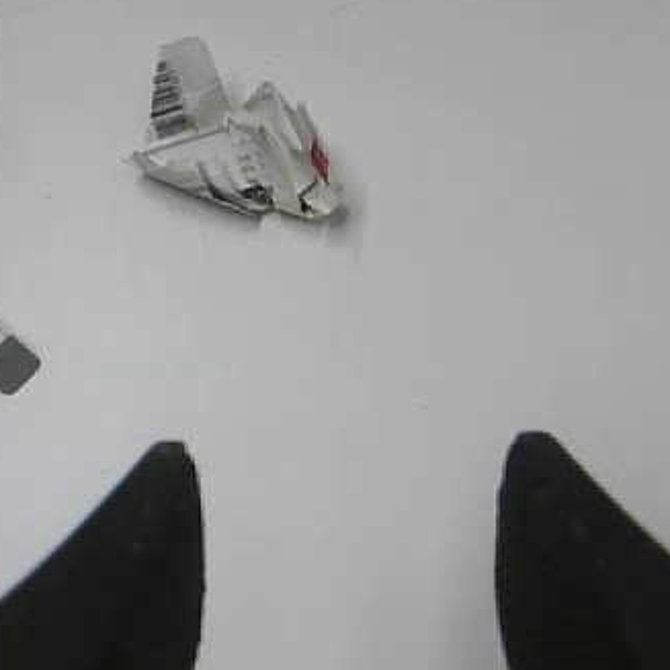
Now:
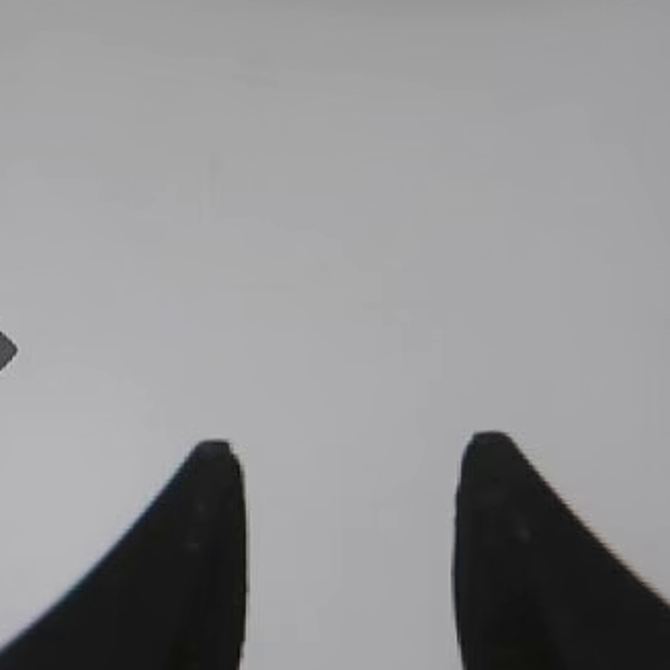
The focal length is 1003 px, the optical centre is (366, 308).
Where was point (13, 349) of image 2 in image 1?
[36, 363]
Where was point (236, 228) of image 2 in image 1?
[300, 231]
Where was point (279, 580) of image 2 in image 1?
out of view
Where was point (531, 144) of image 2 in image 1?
[657, 152]
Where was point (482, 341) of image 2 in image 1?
[570, 405]
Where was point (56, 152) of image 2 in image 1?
[100, 112]
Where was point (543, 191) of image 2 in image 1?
[664, 217]
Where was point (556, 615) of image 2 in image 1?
on the gripper
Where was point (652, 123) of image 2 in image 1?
out of view
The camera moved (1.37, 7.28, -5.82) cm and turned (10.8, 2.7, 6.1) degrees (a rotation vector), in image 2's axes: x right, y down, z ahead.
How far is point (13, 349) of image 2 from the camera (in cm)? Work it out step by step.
Match in image 1: (36, 363)
Lens distortion: small
With the camera's turn undone = (36, 363) rotated by (-10.8, -2.7, -6.1) degrees = (-10, 599)
Disparity in y = 599 - 349 = 250 px
Pixels from centre = 599 - 308 = 291 px
Depth = (focal length · move down - pixels from centre · move ahead) / disparity = (1003 · 7.28 - 291 · (-5.82)) / 250 = (7301.84 - (-1693.62)) / 250 = 8995.46 / 250 = 36.0 cm
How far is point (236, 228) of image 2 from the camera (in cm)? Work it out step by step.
Match in image 1: (300, 231)
Lens distortion: small
With the camera's turn undone = (300, 231) rotated by (-10.8, -2.7, -6.1) degrees = (254, 431)
Disparity in y = 431 - 228 = 203 px
Pixels from centre = 431 - 308 = 123 px
Depth = (focal length · move down - pixels from centre · move ahead) / disparity = (1003 · 7.28 - 123 · (-5.82)) / 203 = (7301.84 - (-715.86)) / 203 = 8017.7 / 203 = 39.5 cm
